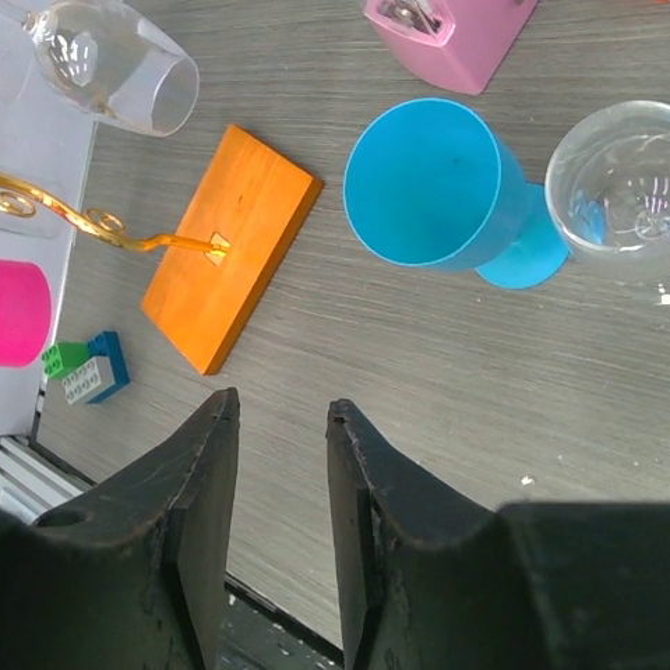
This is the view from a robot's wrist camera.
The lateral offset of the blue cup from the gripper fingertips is 10.0 centimeters to the right.
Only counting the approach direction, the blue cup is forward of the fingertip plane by 22.2 centimeters.
